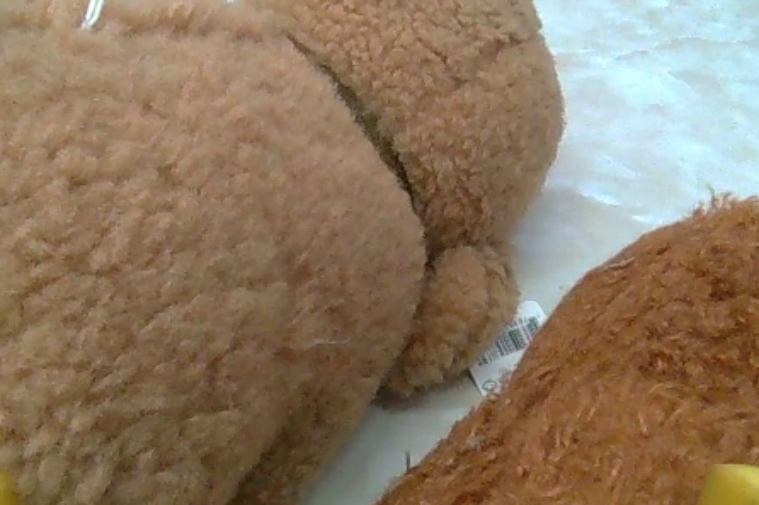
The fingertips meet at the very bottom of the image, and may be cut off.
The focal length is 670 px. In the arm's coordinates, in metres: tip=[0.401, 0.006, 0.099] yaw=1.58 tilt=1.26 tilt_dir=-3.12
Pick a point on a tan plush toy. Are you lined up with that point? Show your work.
Tan plush toy: at (145, 233)
Spot straight below the gripper: below the image
Offset right in the image ≈ -0.035 m
Offset up in the image ≈ 0.033 m
Image right, in the arm's axes = (cos(yaw), sin(yaw)) = (cos(1.58), sin(1.58)) = (-0.009, 1.000)
Image up, in the arm's axes = (-sin(yaw), cos(yaw)) = (-1.000, -0.009)
Move = offset right · image right + offset up · image up = -0.035 · (-0.009, 1.000) + 0.033 · (-1.000, -0.009) = (-0.033, -0.035) m
New position = tip + move = (0.401, 0.006) + (-0.033, -0.035) = (0.368, -0.029) m
Distance to move = √((-0.033)² + (-0.035)²) = 0.048 m
Lined up (within 0.02 m)? 0.048 ≥ 0.02, so no
